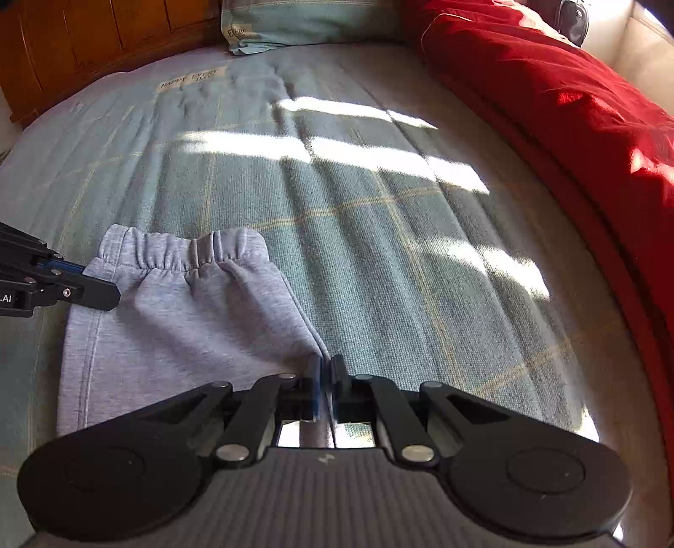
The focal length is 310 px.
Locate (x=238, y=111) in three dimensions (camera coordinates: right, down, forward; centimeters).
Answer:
(-10.2, -21.1, 31.7)

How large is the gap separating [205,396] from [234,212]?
0.175 m

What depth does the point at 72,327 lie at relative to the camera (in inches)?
5.87

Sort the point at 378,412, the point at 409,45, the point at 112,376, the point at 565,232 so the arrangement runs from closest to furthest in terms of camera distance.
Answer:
the point at 378,412 < the point at 112,376 < the point at 565,232 < the point at 409,45

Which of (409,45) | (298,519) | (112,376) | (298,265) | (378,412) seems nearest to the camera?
(298,519)

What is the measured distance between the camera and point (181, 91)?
14.35 inches

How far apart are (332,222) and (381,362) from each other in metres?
0.106

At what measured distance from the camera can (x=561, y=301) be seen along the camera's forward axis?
0.195 metres

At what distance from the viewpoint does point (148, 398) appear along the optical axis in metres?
0.135

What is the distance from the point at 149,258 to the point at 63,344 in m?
0.091

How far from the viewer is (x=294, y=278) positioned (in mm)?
198

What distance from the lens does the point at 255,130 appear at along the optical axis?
29.2 centimetres

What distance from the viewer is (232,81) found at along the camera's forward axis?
14.72 inches

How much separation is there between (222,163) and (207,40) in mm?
558

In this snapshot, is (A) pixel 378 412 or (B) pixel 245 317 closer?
(A) pixel 378 412

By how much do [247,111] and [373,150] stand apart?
0.164 m

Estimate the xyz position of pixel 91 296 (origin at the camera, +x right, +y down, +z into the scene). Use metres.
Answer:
(-0.131, 0.003, 0.140)

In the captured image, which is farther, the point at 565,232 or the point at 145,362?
the point at 565,232

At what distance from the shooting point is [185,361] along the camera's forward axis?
0.143m

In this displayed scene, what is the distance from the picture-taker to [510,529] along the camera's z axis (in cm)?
3.3

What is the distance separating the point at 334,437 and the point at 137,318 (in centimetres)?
11.8

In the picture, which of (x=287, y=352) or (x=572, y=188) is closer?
(x=287, y=352)

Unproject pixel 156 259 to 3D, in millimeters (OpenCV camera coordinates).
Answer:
(-98, -18, 163)
